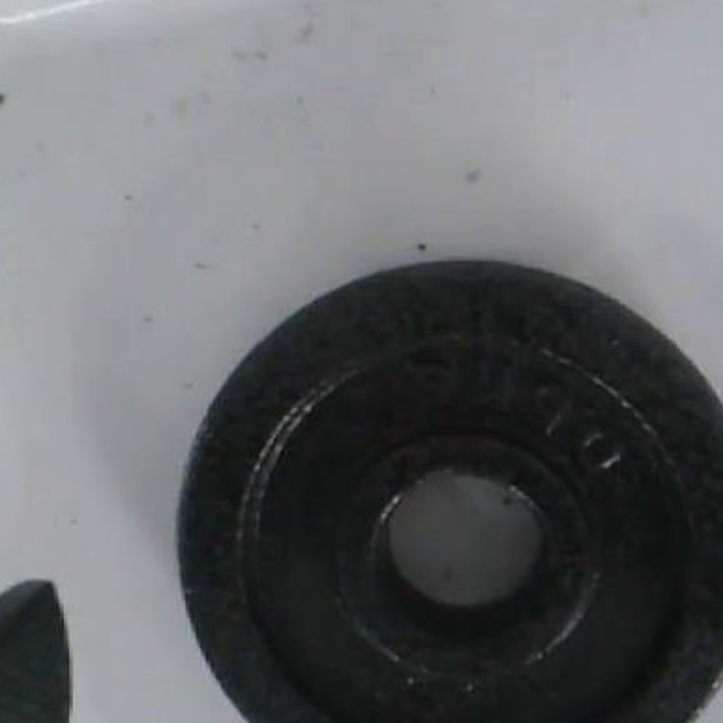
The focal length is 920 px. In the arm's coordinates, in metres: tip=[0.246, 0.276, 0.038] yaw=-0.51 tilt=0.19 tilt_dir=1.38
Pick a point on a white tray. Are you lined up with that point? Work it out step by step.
White tray: at (684, 139)
Spot straight below the gripper: (442, 552)
Error right in the picture ≈ 0.035 m
Error up in the picture ≈ 0.068 m
Picture right, in the arm's axes = (cos(yaw), sin(yaw)) = (cos(-0.51), sin(-0.51)) = (0.873, -0.488)
Picture up, in the arm's axes = (-sin(yaw), cos(yaw)) = (0.488, 0.873)
Move = error right * picture right + error up * picture up = 0.035 * (0.873, -0.488) + 0.068 * (0.488, 0.873) = (0.064, 0.042) m
Goal = tip + move = (0.246, 0.276) + (0.064, 0.042) = (0.310, 0.318) m
Distance to move = sqrt(0.064^2 + 0.042^2) = 0.077 m
Lined up (within 0.02 m)? 0.077 >= 0.02, so no
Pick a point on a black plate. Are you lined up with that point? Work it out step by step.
Black plate: at (467, 540)
Spot straight below the gripper: (442, 552)
Error right in the picture ≈ 0.004 m
Error up in the picture ≈ 0.002 m
Picture right, in the arm's axes = (cos(yaw), sin(yaw)) = (cos(-0.51), sin(-0.51)) = (0.873, -0.488)
Picture up, in the arm's axes = (-sin(yaw), cos(yaw)) = (0.488, 0.873)
Move = error right * picture right + error up * picture up = 0.004 * (0.873, -0.488) + 0.002 * (0.488, 0.873) = (0.004, 0.000) m
Goal = tip + move = (0.246, 0.276) + (0.004, 0.000) = (0.250, 0.276) m
Distance to move = sqrt(0.004^2 + 0.000^2) = 0.004 m
Lined up (within 0.02 m)? 0.004 < 0.02, so yes
